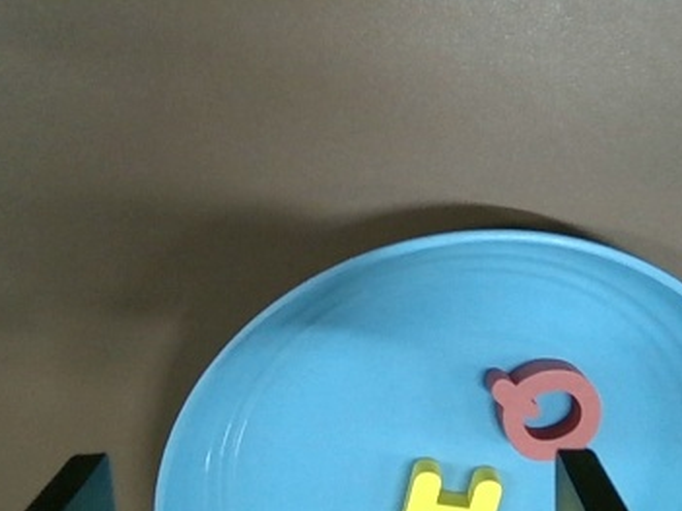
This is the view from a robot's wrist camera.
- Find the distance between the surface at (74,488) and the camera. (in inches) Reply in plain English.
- It's 5.5 inches away.
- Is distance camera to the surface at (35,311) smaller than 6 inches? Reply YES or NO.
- NO
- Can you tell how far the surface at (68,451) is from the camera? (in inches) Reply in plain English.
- About 10.1 inches.
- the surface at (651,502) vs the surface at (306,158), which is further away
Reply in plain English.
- The surface at (651,502), I'd say.
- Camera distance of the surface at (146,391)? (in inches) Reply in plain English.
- 9.8 inches from the camera.
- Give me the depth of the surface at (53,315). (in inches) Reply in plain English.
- About 9.4 inches.
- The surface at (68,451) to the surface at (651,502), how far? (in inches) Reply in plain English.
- Roughly 7.7 inches in a straight line.
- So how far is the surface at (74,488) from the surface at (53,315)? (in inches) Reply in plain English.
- Around 4.3 inches.
